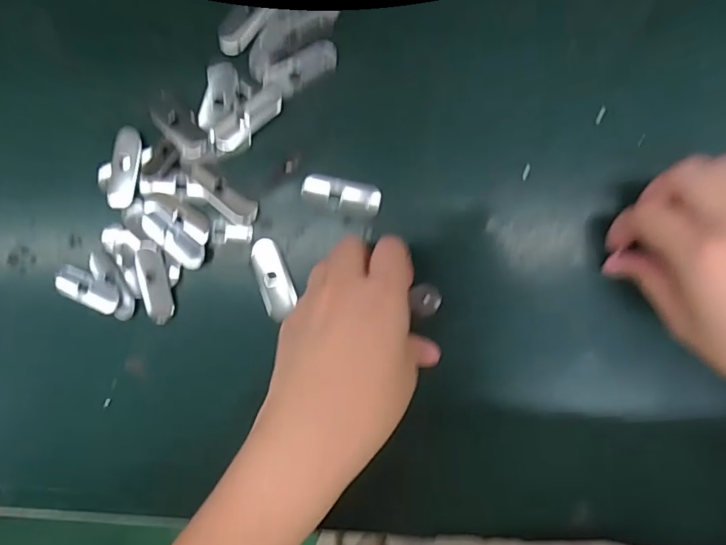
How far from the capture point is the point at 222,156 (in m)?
0.327

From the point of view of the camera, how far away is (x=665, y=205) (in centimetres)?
24.6

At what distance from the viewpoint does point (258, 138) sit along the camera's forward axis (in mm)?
326

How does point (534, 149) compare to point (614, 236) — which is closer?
point (614, 236)

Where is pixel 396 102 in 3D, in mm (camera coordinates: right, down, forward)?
(22, -110, 325)

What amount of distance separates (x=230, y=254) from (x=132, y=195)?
8.0 centimetres

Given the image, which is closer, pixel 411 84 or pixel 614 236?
pixel 614 236

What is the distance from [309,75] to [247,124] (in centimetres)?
5.1

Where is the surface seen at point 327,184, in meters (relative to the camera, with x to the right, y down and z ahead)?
(-0.023, -0.055, 0.317)

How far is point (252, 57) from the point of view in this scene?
1.059ft

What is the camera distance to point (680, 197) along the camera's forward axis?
24.3 centimetres

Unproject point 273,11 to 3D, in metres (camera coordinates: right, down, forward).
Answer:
(-0.057, -0.167, 0.322)

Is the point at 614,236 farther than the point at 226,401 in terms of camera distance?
No

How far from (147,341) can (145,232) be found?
0.073 meters

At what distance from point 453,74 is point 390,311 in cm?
17.4

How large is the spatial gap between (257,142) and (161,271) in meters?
0.106

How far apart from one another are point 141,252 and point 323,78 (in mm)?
165

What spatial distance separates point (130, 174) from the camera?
1.108 ft

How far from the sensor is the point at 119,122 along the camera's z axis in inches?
13.24

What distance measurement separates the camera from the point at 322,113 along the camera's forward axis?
0.320 m

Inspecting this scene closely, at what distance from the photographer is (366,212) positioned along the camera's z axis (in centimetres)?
31.7
